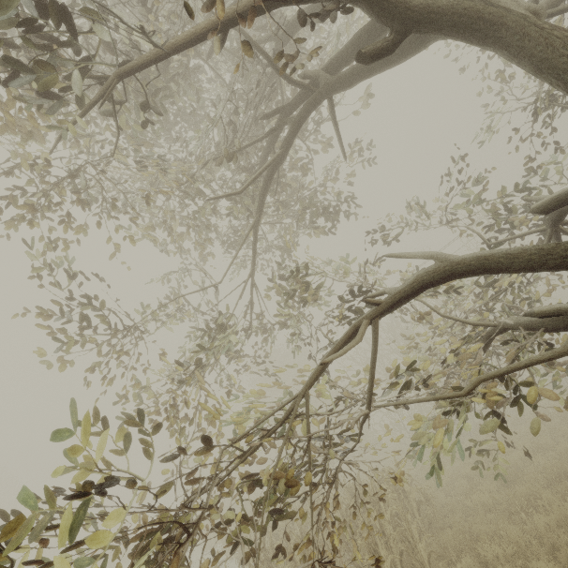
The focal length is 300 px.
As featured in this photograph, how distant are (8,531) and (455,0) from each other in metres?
4.66

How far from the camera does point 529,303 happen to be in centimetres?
592

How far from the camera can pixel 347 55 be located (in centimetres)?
392

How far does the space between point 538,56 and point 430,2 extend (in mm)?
981

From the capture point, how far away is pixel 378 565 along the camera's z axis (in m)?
3.11

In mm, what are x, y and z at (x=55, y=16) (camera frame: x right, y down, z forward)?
(-1664, -1951, 2139)

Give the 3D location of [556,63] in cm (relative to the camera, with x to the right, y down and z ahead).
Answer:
(213, -173, 237)

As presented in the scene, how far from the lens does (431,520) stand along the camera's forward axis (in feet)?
26.2

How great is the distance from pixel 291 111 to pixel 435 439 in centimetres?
495

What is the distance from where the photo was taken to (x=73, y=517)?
1626 mm

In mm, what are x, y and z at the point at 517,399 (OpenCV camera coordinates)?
(2698, 1335, 3523)

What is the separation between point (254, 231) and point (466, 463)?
1260cm

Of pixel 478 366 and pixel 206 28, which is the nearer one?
pixel 206 28

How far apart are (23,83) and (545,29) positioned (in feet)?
13.7

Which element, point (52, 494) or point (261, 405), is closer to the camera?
point (52, 494)

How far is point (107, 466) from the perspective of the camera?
2.87m

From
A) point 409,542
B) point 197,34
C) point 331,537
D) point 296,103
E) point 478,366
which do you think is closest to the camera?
point 197,34

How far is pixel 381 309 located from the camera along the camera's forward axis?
3001 millimetres

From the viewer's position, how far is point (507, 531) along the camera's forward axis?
643 cm

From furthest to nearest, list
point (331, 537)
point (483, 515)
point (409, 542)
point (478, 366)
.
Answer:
point (483, 515)
point (409, 542)
point (331, 537)
point (478, 366)

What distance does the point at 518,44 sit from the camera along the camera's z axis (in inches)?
98.3

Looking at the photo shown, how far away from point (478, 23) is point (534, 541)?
327 inches
